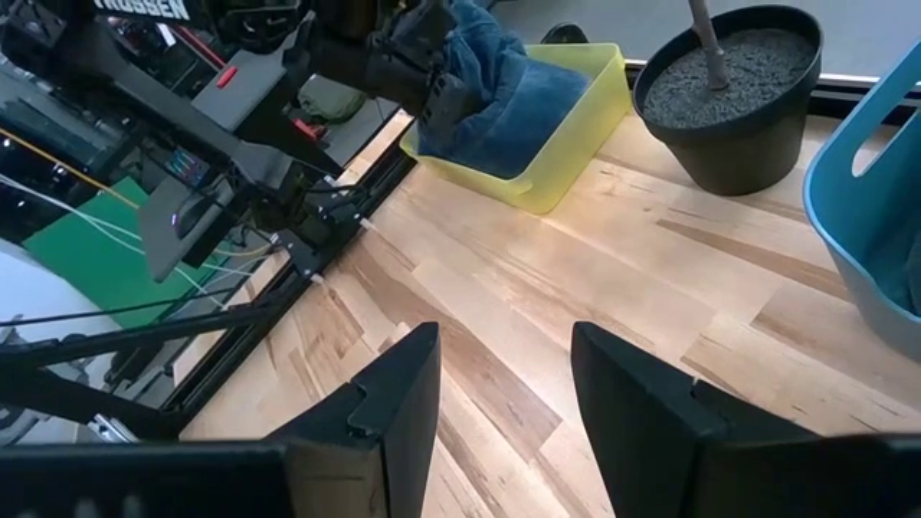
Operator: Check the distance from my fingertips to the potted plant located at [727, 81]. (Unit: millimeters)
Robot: 318 mm away.
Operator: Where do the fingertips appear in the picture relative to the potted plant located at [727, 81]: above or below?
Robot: In the picture, the fingertips are below the potted plant located at [727, 81].
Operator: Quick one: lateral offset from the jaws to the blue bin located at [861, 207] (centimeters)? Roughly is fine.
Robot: About 21 cm to the right.
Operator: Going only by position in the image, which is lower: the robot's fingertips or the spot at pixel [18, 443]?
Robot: The spot at pixel [18, 443] is lower in the image.
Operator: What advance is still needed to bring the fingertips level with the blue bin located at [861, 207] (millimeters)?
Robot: Estimated 161 mm.
